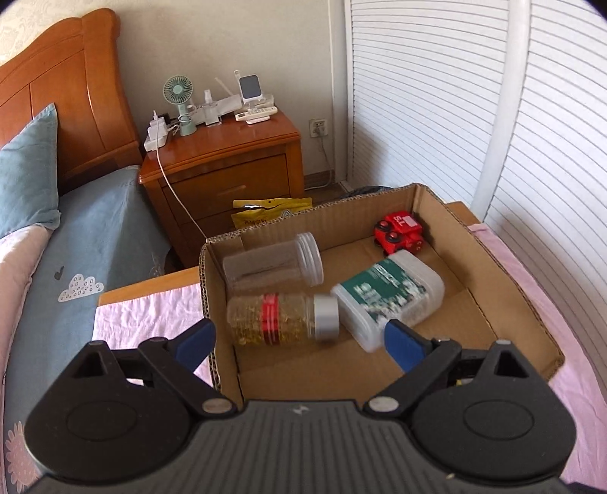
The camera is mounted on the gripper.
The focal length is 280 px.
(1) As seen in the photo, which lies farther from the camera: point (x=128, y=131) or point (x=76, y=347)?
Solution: point (x=128, y=131)
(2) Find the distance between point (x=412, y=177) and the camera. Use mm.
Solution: around 860 mm
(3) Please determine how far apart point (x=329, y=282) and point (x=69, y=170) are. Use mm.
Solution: around 997 mm
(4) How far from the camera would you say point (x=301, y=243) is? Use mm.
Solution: around 268 mm
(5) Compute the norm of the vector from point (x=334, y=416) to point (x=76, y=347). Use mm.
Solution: around 515 mm
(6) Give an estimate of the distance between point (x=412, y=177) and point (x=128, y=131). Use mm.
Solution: around 954 mm
